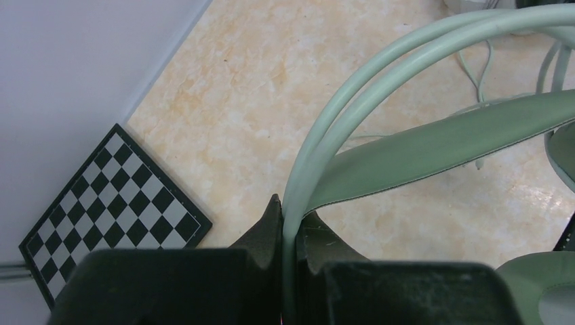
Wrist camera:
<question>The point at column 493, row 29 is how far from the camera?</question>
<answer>84 mm</answer>
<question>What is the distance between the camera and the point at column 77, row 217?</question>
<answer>550 mm</answer>
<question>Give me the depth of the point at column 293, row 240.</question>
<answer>93 mm</answer>
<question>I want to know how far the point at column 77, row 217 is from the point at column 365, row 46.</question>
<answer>610 mm</answer>
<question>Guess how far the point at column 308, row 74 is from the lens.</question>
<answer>502 mm</answer>
